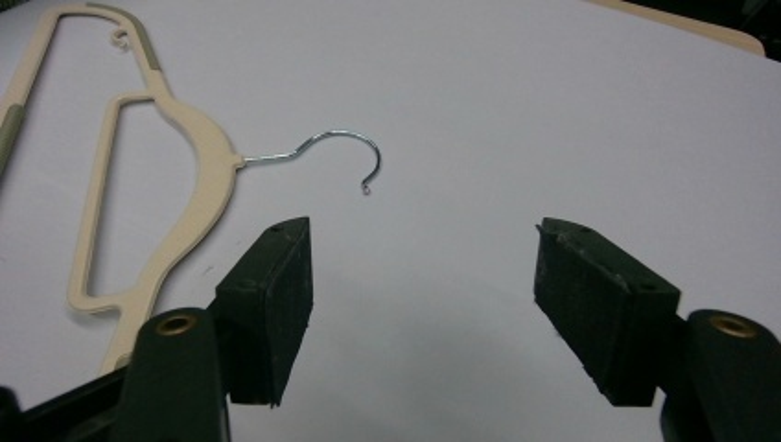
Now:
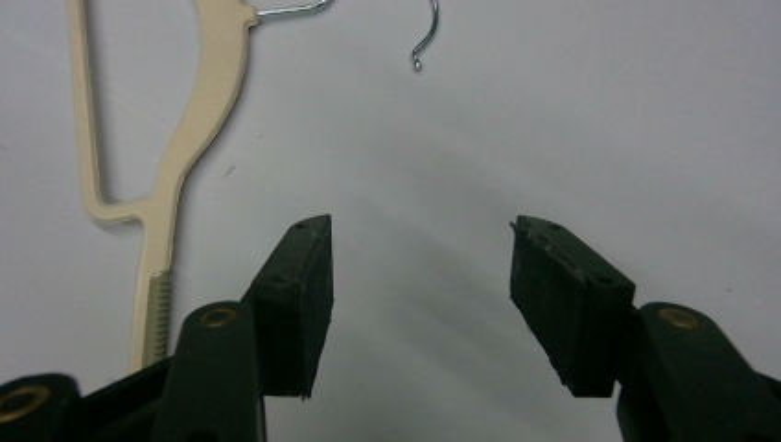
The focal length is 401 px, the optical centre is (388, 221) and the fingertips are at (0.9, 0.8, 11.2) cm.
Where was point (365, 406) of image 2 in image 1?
out of view
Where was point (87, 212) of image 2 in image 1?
[69, 305]
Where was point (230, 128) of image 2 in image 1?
[212, 237]
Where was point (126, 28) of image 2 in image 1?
[139, 171]
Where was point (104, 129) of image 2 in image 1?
[102, 240]
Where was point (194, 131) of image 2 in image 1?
[182, 237]
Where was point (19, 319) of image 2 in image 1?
out of view
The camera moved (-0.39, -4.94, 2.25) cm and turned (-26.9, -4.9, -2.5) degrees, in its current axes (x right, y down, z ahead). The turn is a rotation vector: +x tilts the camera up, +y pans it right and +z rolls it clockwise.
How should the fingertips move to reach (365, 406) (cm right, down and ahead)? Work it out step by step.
Same point in image 1: out of view, so can't triangulate
Depth ≈ 14.6 cm
Right of the camera = (x - centre x) · depth / focal length = (365 - 388) · 14.6 / 401 = -0.8 cm
Down from the camera = (y - centre y) · depth / focal length = (406 - 221) · 14.6 / 401 = 6.7 cm
Offset = (right, down, depth) - fingertips = (-0.8, 6.7, 14.6) - (0.9, 0.8, 11.2) = (-1.7, 5.9, 3.4) cm
Would closing now pinch that exact spot? no
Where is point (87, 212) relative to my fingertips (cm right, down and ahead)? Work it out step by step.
Same point in image 1: (69, 305)
Lens distortion: small
With the camera's turn undone = (69, 305) rotated by (26.9, 4.9, 2.5) degrees = (117, 101)
Parallax in y = 101 - 212 = -111 px
Pixels from centre = 101 - 221 = -120 px
Depth = (focal length · move down - pixels from centre · move ahead) / parallax = (401 · (-4.94) - (-120) · 2.25) / (-111) = (-1980.94 - (-270)) / (-111) = -1710.94 / (-111) = 15.4 cm
Right of the camera ≈ -11.7 cm
Down from the camera ≈ -0.4 cm
Offset = (right, down, depth) - fingertips = (-11.7, -0.4, 15.4) - (0.9, 0.8, 11.2) = (-12.6, -1.2, 4.2) cm
Would closing now pinch that exact spot? no
